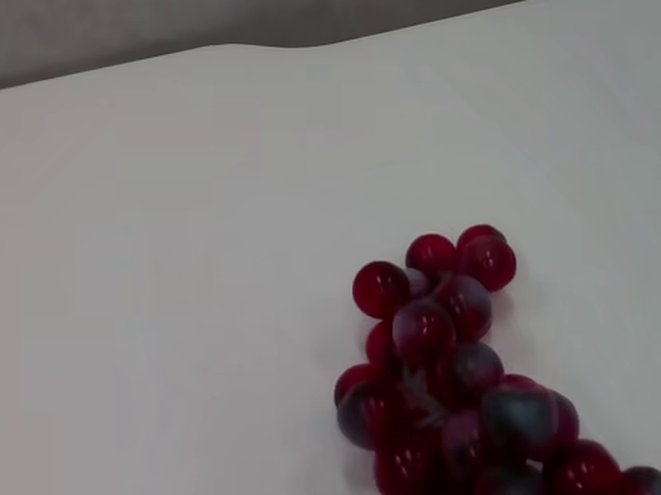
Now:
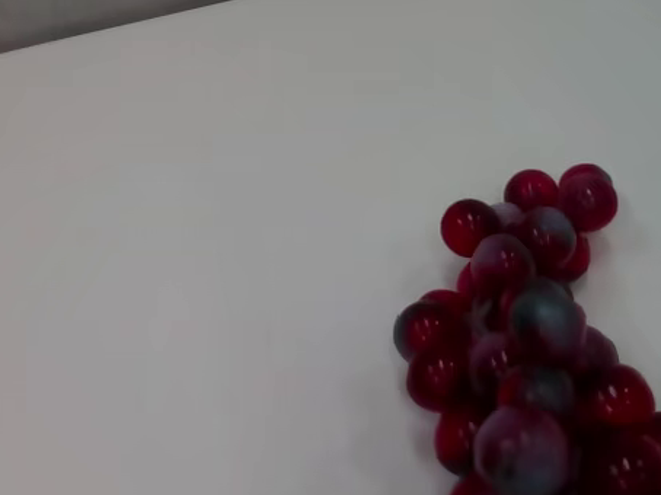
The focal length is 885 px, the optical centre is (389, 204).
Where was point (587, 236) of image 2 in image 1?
[491, 295]
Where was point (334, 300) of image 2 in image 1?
[243, 358]
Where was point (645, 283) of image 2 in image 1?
[541, 339]
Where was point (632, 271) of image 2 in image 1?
[530, 328]
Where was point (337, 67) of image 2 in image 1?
[256, 125]
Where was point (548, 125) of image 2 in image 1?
[456, 185]
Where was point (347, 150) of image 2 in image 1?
[262, 208]
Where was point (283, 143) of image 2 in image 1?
[199, 200]
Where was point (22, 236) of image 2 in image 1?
out of view
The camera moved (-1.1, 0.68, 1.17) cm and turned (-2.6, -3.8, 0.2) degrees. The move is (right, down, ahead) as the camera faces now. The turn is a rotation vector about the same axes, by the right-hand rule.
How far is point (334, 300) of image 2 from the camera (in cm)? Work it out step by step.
Match in image 1: (243, 358)
Lens distortion: small
Without the rotation = (243, 358) rotated by (2.6, 3.8, -0.2) degrees = (304, 316)
Disparity in x = 304 - 334 = -30 px
Pixels from centre = 304 - 389 = -85 px
Depth = (focal length * move right - pixels from centre * move ahead) / disparity = (885 * (-1.1) - (-85) * 1.17) / (-30) = (-973.5 - (-99.45)) / (-30) = -874.05 / (-30) = 29.1 cm
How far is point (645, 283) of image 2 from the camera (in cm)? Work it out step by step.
Match in image 1: (541, 339)
Lens distortion: small
Without the rotation = (541, 339) rotated by (2.6, 3.8, -0.2) degrees = (602, 299)
Disparity in x = 602 - 645 = -43 px
Pixels from centre = 602 - 389 = 213 px
Depth = (focal length * move right - pixels from centre * move ahead) / disparity = (885 * (-1.1) - 213 * 1.17) / (-43) = (-973.5 - 249.21) / (-43) = -1222.71 / (-43) = 28.4 cm
